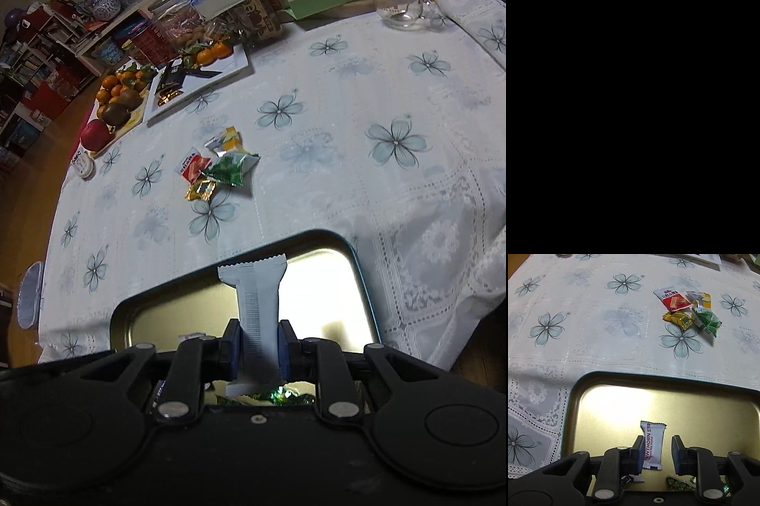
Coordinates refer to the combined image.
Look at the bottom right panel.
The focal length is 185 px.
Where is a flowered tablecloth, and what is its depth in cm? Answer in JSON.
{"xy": [583, 334], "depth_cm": 28.4}
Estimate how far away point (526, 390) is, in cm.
27.5
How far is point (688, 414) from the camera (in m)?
0.267
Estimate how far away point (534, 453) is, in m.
0.213
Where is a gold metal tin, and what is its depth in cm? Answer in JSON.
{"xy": [707, 396], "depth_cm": 27.8}
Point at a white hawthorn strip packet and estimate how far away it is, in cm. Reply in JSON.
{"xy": [653, 446], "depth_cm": 23.4}
